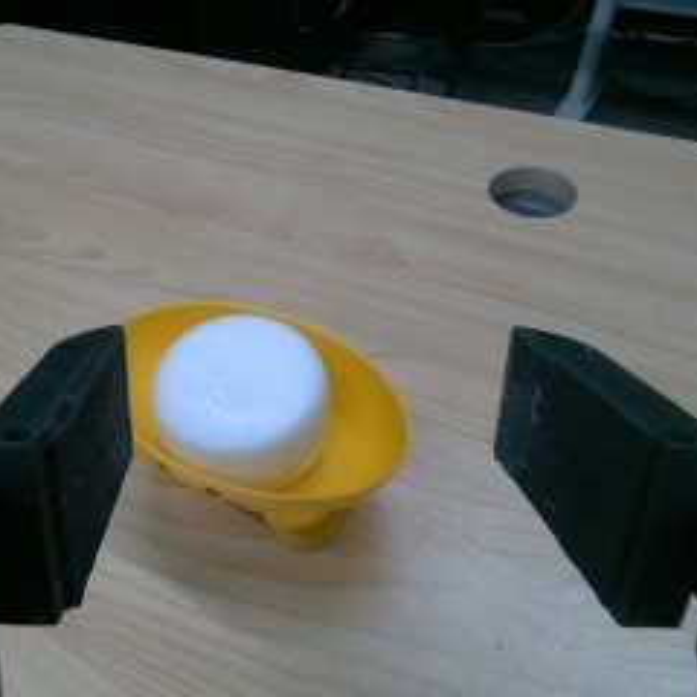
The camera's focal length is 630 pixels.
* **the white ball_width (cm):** 6
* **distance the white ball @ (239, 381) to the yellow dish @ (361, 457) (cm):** 5
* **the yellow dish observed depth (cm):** 23
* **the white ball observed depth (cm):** 22
